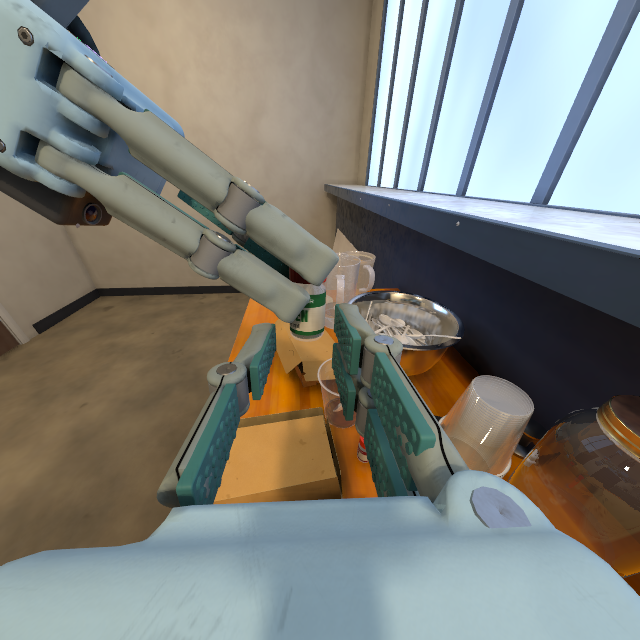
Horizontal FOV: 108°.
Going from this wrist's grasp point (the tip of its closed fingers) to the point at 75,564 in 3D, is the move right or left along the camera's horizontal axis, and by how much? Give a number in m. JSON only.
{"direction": "left", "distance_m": 0.021}

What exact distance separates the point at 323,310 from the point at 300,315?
15 mm

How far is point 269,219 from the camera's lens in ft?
0.34

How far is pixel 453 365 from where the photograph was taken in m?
0.56

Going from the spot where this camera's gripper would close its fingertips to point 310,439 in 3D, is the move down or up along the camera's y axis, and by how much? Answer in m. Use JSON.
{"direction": "down", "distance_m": 0.158}

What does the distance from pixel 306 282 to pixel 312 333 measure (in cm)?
3.2

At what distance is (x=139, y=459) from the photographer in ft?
3.53

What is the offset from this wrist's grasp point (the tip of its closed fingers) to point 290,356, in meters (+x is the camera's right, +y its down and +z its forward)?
(-0.051, 0.056, 0.337)

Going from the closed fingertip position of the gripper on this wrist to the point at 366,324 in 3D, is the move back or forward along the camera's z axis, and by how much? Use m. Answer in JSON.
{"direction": "back", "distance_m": 0.019}

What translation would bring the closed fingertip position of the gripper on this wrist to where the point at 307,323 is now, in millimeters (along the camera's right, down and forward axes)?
(1, -15, 12)

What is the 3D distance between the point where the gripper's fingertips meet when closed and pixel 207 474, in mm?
76

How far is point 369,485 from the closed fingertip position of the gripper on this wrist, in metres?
0.31

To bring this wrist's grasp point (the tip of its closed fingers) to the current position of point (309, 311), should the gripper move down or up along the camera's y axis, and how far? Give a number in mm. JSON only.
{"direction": "up", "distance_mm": 22}

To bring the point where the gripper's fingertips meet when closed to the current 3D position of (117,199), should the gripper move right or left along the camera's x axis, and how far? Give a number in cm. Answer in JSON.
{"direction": "left", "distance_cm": 7.3}

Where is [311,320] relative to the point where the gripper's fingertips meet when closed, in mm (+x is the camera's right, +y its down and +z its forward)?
(3, -17, 12)

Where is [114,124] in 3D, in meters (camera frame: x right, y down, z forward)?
(-0.074, -0.071, 0.084)

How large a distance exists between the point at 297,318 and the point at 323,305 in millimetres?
18

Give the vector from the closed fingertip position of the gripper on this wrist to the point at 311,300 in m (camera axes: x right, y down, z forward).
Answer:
(0.003, -0.029, 0.007)

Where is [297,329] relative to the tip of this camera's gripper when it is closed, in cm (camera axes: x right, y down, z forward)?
(-0.6, -1.1, 1.5)

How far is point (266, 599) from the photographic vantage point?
2.5 centimetres
